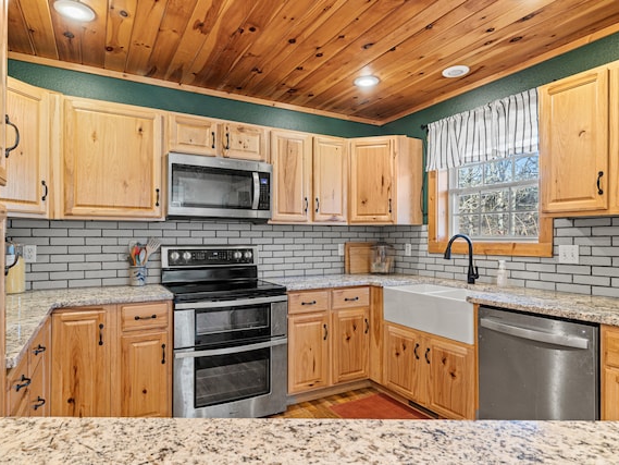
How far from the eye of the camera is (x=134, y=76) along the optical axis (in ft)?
9.78

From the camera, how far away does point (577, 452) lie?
0.59 meters

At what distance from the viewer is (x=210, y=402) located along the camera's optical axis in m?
2.62

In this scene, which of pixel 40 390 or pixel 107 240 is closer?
pixel 40 390

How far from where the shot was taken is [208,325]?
2620 mm

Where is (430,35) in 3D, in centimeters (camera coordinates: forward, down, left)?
(239, -119, -73)

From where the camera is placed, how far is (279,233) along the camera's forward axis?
3.58 metres

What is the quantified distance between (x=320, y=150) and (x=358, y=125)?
2.73 feet

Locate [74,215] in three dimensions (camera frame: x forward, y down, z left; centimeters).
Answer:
(257, -11, 150)

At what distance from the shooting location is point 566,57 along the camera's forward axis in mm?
2556

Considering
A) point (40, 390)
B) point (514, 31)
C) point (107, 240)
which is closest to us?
point (40, 390)

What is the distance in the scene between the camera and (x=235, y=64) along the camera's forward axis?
280 centimetres

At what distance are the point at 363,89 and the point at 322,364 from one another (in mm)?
2249

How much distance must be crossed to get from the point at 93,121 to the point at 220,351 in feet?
5.65

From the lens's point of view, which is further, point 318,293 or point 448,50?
point 318,293

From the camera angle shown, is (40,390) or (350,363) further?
(350,363)

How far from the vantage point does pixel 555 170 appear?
2.29m

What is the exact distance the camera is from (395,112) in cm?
391

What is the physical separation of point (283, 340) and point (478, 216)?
1877 mm

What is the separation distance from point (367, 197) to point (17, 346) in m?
2.75

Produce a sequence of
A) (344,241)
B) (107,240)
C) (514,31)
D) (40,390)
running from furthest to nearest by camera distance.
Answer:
(344,241) → (107,240) → (514,31) → (40,390)

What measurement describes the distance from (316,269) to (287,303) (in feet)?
2.82

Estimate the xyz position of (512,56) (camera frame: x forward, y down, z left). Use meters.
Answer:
(2.69, -1.20, -1.39)
